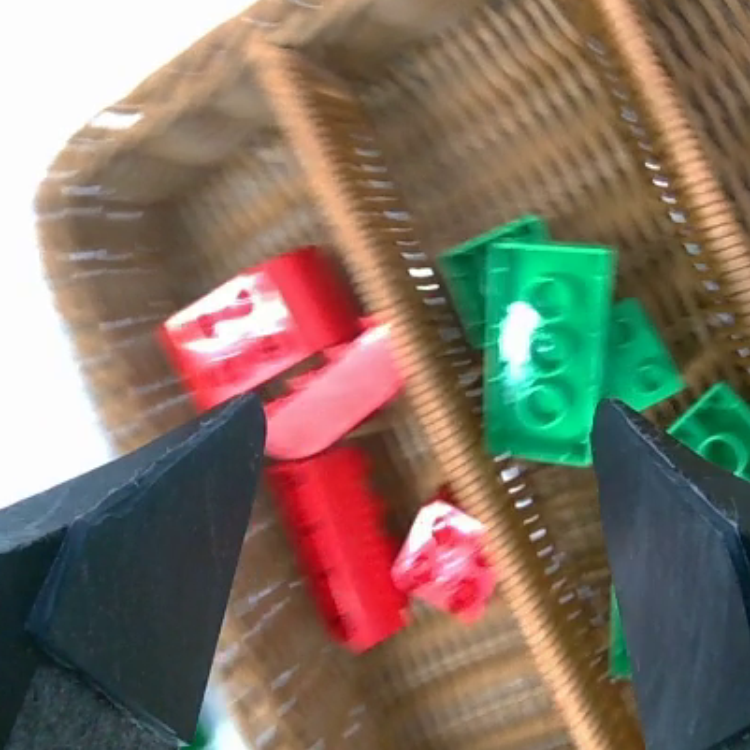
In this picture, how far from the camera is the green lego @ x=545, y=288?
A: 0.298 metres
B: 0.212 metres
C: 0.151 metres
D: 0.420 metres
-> B
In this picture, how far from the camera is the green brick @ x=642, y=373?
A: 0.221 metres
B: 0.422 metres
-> A
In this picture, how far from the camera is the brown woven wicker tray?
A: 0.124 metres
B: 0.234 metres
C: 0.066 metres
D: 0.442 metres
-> B
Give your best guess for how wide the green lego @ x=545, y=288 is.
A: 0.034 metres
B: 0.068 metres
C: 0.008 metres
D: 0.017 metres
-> A
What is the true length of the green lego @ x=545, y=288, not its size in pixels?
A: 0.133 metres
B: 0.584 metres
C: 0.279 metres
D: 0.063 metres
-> D
